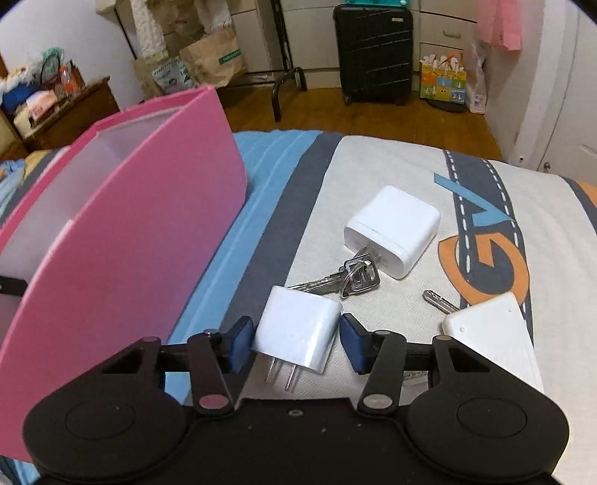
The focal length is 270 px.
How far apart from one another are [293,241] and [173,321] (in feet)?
0.363

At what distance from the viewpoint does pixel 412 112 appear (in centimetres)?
111.0

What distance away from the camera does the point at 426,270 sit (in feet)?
0.589

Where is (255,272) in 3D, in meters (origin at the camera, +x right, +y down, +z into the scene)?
(-0.029, 0.010, 0.207)

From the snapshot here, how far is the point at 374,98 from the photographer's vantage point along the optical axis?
1162mm

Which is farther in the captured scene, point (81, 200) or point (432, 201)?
point (81, 200)

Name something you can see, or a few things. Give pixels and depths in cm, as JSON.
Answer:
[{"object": "small white plastic plug adapter", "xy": [299, 328], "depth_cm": 13.2}]

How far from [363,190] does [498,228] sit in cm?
12.6

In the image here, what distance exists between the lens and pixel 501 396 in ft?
0.159

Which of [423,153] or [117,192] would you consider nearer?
[117,192]

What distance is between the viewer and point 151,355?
0.075 m

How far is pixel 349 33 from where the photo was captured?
2.970 ft

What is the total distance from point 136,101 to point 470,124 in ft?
6.134

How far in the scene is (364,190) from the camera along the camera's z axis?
0.779 ft

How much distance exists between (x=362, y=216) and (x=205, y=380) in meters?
0.155

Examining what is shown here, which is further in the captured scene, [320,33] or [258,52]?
[258,52]

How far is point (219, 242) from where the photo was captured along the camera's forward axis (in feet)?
0.739

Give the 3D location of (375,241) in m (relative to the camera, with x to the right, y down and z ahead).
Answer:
(0.053, -0.012, 0.176)
